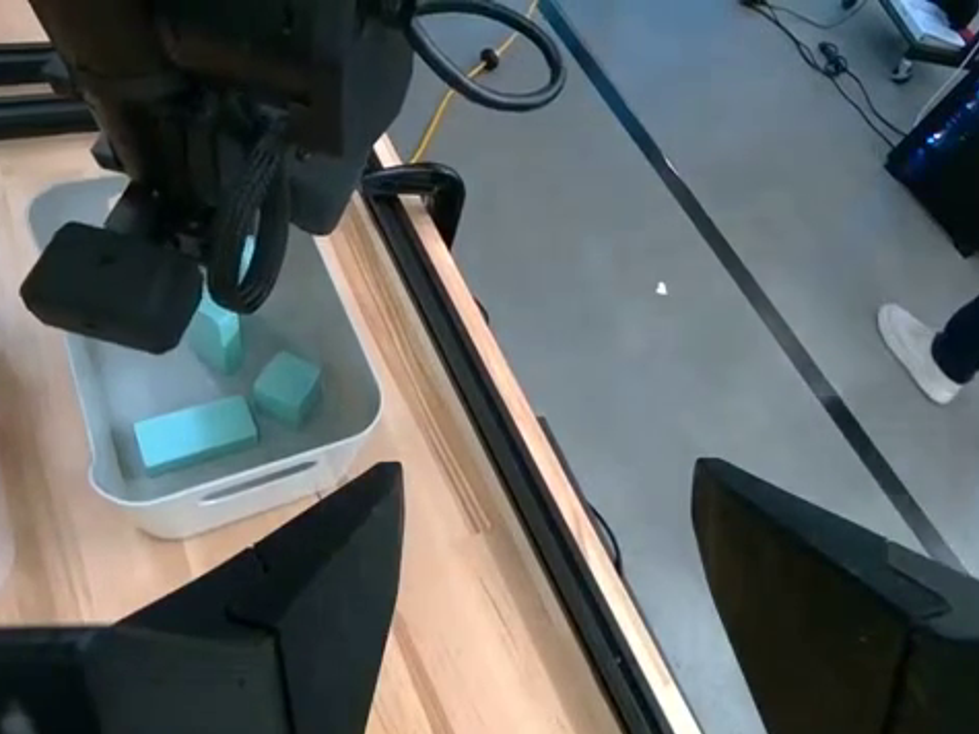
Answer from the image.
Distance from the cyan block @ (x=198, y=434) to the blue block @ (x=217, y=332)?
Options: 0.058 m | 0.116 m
0.058 m
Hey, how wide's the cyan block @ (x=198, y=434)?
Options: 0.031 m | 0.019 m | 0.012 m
0.031 m
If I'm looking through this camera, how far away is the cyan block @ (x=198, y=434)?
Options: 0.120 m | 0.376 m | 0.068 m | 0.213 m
0.376 m
